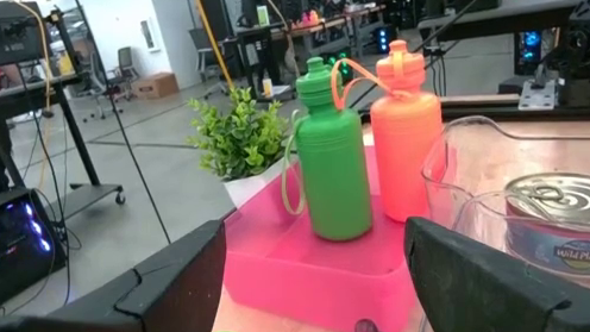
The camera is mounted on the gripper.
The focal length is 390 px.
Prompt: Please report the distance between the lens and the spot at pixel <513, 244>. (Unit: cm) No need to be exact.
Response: 29 centimeters

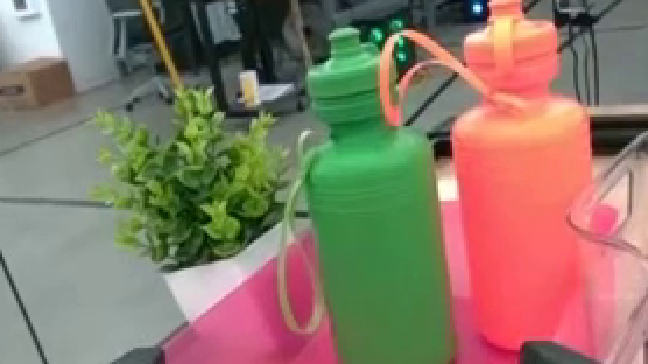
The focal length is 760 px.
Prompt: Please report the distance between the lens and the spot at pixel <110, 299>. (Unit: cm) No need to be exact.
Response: 246 centimeters

